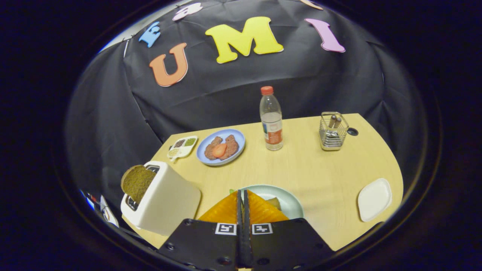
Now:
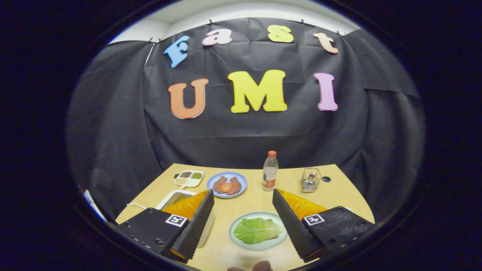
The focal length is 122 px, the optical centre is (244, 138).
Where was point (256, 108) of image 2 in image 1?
[245, 53]
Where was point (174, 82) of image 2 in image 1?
[154, 57]
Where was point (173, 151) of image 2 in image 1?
[169, 122]
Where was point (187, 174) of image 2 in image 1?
[180, 142]
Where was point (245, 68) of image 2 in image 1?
[222, 22]
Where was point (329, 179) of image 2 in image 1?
[356, 132]
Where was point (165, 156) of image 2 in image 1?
[164, 130]
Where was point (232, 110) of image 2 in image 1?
[218, 61]
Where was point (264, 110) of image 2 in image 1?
[256, 53]
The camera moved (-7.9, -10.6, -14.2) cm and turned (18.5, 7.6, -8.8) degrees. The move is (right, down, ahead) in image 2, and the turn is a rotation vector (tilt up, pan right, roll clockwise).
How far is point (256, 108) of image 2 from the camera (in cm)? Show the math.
In image 1: (245, 53)
Lens distortion: too large to triangulate
Depth: about 75.8 cm
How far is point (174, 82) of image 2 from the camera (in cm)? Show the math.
In image 1: (154, 57)
Lens distortion: too large to triangulate
Depth: about 71.8 cm
